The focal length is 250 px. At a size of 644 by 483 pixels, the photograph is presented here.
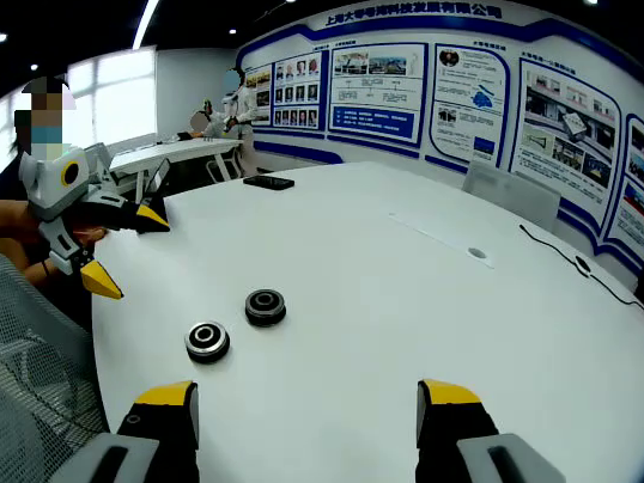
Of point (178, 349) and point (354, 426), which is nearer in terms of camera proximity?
point (354, 426)

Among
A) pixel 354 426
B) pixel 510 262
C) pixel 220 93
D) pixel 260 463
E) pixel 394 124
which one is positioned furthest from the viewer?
pixel 220 93

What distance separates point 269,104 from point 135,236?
3.513m

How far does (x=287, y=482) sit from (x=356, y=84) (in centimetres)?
286.4

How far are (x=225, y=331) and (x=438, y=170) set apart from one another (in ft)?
7.545

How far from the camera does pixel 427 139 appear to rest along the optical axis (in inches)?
79.63

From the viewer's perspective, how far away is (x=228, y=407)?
0.528 feet

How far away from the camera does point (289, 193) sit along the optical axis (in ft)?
2.153

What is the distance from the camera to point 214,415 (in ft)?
0.496

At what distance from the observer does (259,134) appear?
3647 mm

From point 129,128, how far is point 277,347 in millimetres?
4210

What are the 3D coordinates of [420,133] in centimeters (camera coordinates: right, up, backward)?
(90.4, 100.3, -204.6)

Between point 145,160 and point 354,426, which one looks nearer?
point 354,426

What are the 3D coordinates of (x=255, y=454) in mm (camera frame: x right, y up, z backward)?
(-46, -151, -128)

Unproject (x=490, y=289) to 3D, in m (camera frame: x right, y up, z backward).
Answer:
(0.270, -0.070, -0.335)

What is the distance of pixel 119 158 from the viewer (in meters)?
1.745

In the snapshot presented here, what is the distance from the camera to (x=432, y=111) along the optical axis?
1.876 m

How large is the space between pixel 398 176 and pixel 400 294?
77.7 cm

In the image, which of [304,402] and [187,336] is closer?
[304,402]

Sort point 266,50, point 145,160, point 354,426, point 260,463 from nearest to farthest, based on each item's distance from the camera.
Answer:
point 260,463, point 354,426, point 145,160, point 266,50

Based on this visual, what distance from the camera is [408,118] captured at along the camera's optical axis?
2.069 m

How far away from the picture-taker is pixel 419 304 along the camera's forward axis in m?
0.298

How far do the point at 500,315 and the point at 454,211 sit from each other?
45.1 centimetres
